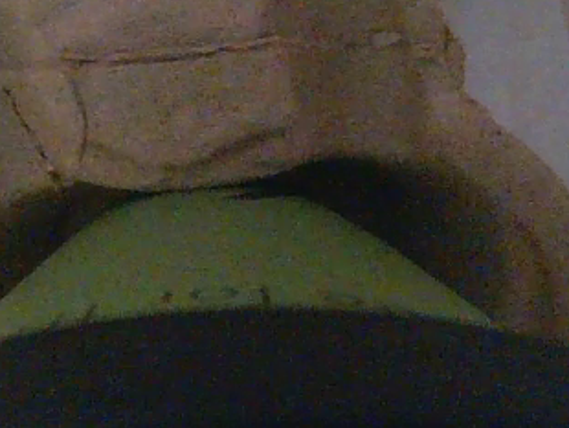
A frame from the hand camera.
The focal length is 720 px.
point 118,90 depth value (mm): 88
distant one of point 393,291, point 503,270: point 503,270
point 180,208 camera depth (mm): 83
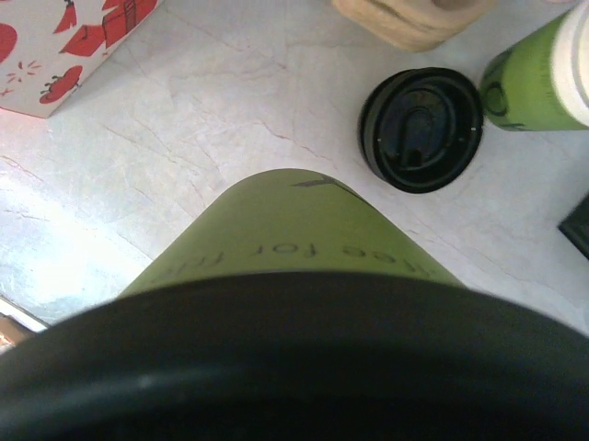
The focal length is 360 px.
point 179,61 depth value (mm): 276
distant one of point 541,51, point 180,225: point 180,225
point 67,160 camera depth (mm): 275
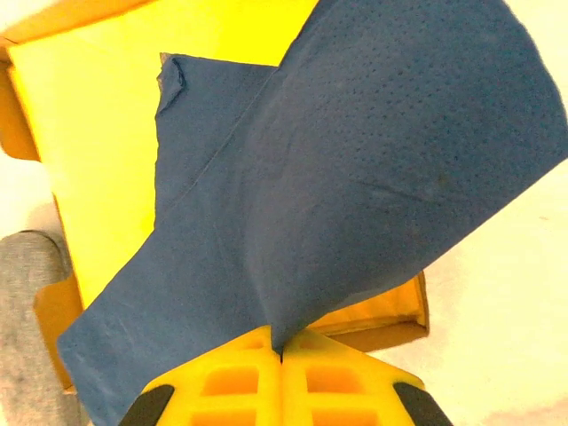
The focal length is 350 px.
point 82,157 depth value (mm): 212
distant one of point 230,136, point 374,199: point 230,136
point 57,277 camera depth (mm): 231
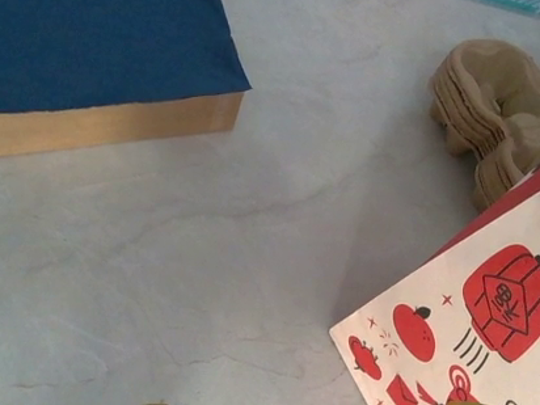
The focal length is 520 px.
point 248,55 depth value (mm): 528
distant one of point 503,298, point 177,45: point 177,45
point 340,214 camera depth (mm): 466
